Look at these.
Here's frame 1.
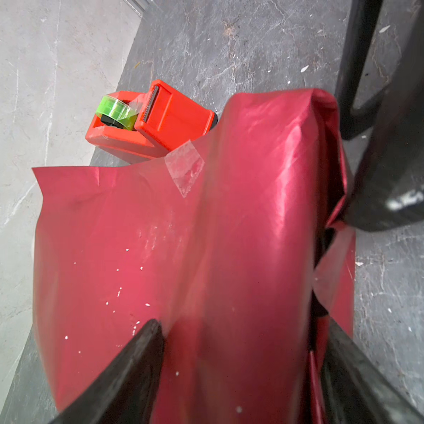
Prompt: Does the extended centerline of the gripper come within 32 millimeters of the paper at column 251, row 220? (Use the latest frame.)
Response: No.

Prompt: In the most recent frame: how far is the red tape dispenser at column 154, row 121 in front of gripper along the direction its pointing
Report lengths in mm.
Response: 147 millimeters.

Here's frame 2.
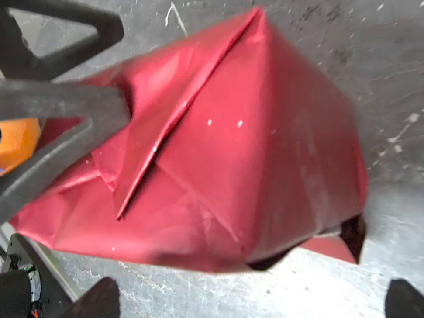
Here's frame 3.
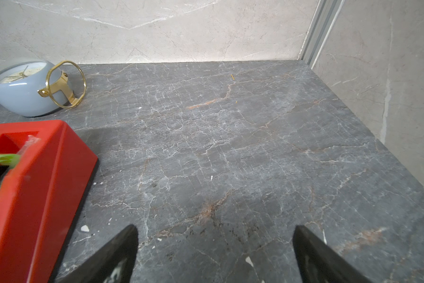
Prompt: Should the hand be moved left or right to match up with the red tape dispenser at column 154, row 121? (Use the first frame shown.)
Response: Left.

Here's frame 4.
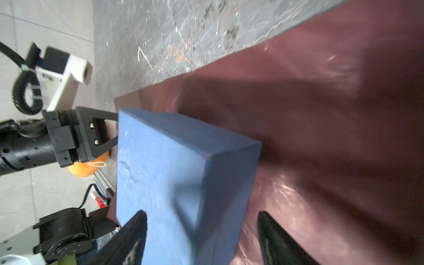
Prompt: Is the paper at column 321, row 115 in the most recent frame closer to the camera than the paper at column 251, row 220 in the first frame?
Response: No.

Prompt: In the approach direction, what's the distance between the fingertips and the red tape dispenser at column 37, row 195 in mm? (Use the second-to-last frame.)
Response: 30 millimeters.

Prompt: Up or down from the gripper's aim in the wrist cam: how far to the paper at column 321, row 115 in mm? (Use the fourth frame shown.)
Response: Up 52 millimeters.

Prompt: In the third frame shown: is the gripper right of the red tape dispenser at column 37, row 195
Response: Yes.

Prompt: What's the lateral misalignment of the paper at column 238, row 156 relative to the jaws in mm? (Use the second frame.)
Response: Left 3 millimeters.

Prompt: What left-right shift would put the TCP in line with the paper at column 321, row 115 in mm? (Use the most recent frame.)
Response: Right 83 millimeters.

